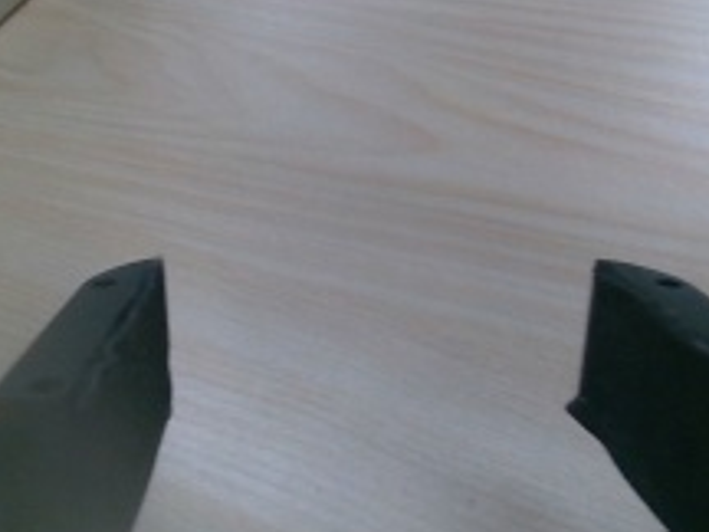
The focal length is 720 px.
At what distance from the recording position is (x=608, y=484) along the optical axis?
0.140m

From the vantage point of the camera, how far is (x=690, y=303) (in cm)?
8.7

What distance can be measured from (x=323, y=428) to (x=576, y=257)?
2.78 inches

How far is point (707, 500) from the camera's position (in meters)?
0.077

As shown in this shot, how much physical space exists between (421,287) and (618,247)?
0.154 ft

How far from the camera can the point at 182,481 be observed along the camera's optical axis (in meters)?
0.144

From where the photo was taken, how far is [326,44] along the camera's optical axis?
217 mm

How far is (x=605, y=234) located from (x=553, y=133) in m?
0.034

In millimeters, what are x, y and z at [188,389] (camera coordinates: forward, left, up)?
(155, 37, -27)

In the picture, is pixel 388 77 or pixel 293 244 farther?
pixel 388 77

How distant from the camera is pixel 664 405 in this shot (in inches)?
3.30

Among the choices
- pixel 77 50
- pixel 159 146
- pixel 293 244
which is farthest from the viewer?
pixel 77 50

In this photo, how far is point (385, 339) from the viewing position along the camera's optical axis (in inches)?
6.28

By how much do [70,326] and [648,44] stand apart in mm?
186

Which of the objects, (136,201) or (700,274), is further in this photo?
(136,201)

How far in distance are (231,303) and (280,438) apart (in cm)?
3.5

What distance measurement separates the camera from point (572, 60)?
8.11 inches

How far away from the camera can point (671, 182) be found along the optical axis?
0.179 m

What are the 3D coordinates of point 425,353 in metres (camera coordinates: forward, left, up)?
(0.157, -0.015, -0.019)

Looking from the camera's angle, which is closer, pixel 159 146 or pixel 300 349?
pixel 300 349

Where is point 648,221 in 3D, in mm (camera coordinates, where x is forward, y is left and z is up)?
(173, -69, 11)

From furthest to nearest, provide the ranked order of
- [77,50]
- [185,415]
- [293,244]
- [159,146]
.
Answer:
[77,50] → [159,146] → [293,244] → [185,415]

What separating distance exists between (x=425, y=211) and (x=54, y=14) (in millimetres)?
149
